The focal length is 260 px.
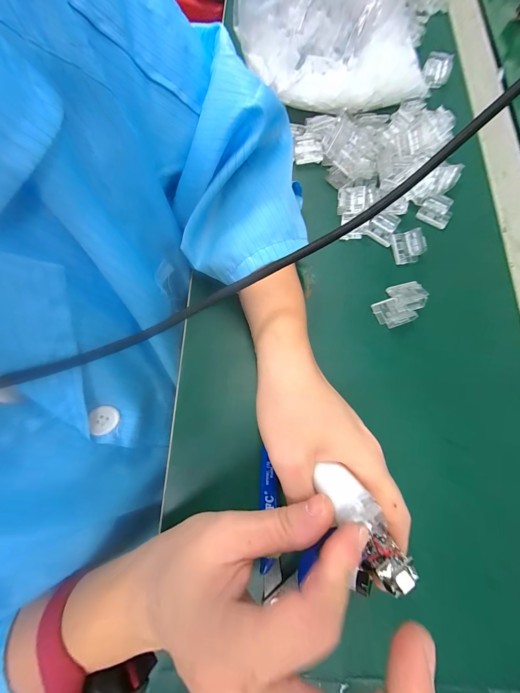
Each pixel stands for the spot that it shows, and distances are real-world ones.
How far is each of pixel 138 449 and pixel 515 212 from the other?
407mm

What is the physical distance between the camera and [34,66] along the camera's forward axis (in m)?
0.103

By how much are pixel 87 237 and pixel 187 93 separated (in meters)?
0.108

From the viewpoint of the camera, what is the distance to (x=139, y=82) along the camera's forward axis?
13.9 cm

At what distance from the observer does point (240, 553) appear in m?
0.124

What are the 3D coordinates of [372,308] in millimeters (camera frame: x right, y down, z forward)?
(100, -34, 234)

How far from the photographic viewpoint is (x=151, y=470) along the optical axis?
0.709 feet

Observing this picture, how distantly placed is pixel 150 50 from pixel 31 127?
90 millimetres

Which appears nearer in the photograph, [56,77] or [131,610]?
[56,77]

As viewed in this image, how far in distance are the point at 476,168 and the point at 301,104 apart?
193mm

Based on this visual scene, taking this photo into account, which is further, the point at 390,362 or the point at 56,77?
the point at 390,362

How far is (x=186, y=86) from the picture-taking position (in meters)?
0.156

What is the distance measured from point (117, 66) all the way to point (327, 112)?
0.784 ft

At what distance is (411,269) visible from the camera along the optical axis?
0.245 m

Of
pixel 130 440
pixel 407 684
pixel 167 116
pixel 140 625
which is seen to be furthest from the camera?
pixel 130 440

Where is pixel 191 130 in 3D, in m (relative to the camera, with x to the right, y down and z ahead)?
(-0.043, -0.137, 0.166)

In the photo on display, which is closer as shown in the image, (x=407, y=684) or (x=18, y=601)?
(x=407, y=684)

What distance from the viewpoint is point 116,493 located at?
0.619ft

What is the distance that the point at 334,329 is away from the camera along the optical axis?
0.244 meters

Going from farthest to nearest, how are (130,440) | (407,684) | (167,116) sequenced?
(130,440)
(167,116)
(407,684)

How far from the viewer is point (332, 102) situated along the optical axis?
0.905ft

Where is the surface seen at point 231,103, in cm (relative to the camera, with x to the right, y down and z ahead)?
(-1.7, -14.5, 15.6)
